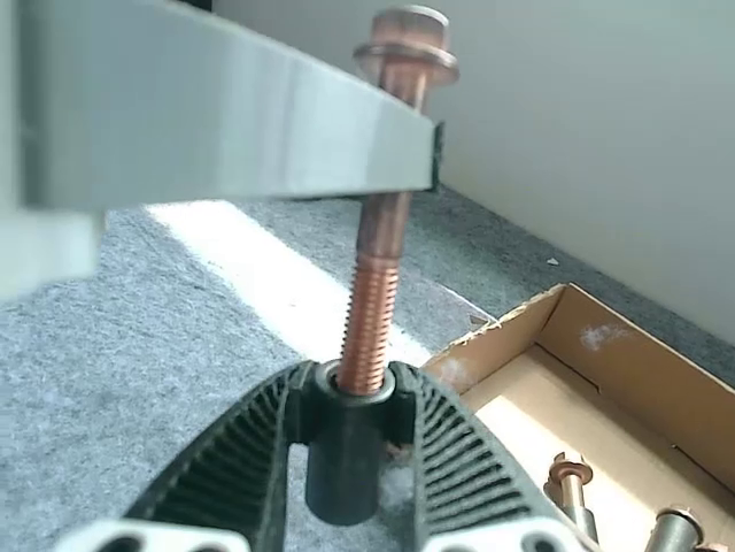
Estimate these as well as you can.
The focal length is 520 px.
Operator: Which one is farther, camera-wise: point x=612, y=415 or the sleeve near x=345, y=460?
Robot: point x=612, y=415
Operator: Which one is farther, camera-wise: point x=518, y=31 or point x=223, y=175?
Robot: point x=518, y=31
Operator: Which one is farther, camera-wise: point x=348, y=119 or point x=606, y=370?
Robot: point x=606, y=370
Operator: Which one is farther, camera-wise: point x=334, y=438 or point x=528, y=133?
Robot: point x=528, y=133
